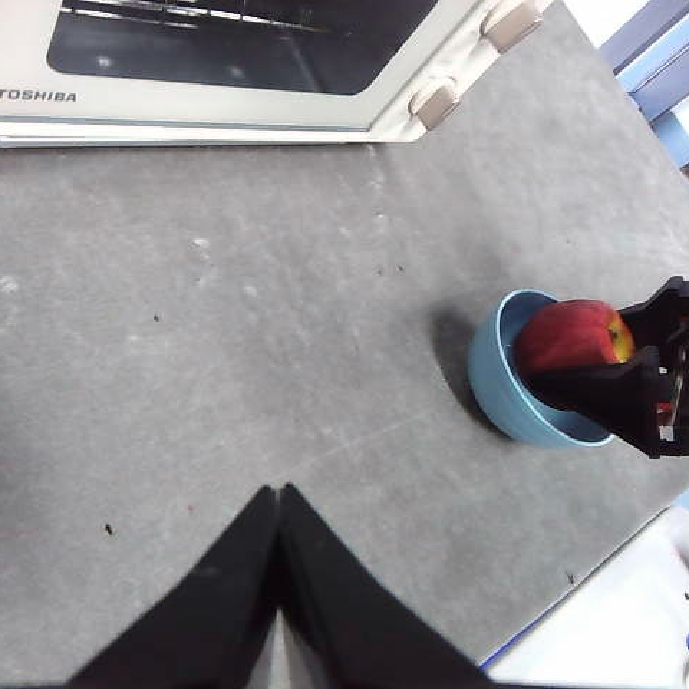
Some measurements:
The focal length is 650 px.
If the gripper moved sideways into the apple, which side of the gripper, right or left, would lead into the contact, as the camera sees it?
Right

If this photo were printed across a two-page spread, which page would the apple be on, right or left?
Right

